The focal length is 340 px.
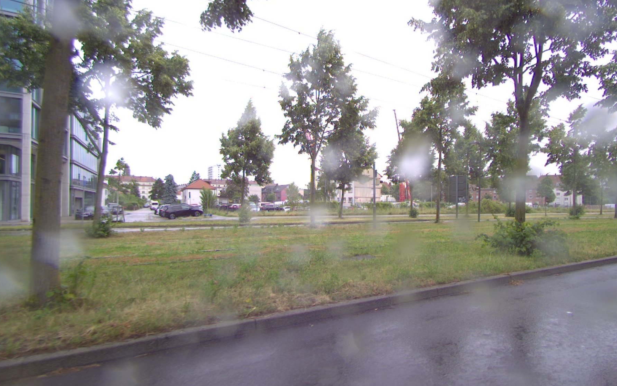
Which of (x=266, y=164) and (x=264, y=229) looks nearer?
(x=264, y=229)

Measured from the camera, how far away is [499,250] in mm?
8267

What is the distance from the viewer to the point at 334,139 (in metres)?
20.8

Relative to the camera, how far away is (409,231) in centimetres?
1389

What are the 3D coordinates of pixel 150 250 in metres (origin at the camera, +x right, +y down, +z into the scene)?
(-3.79, 1.32, 8.23)

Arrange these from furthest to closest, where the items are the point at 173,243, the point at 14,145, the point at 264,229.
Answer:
the point at 14,145 > the point at 264,229 > the point at 173,243

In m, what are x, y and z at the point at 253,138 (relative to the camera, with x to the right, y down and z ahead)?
(-4.30, -4.08, 26.87)

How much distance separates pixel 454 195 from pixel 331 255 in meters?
35.3

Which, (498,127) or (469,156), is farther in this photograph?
(469,156)

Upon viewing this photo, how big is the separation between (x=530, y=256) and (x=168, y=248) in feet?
27.4

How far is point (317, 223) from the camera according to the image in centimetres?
1819

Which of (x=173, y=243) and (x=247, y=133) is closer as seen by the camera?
(x=173, y=243)

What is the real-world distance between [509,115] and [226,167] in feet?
79.8

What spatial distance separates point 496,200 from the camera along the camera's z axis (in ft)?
206

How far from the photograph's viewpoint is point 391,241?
9.41 m

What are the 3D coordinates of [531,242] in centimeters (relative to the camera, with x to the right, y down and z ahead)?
(569, 121, 849)

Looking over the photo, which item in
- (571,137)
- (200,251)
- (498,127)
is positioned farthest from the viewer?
(571,137)

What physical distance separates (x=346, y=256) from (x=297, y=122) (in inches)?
462

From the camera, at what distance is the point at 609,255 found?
8518 mm

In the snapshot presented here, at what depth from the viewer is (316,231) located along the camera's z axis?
13727mm

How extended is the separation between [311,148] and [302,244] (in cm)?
985

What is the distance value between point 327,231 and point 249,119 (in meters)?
17.0

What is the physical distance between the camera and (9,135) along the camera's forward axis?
30.7 metres
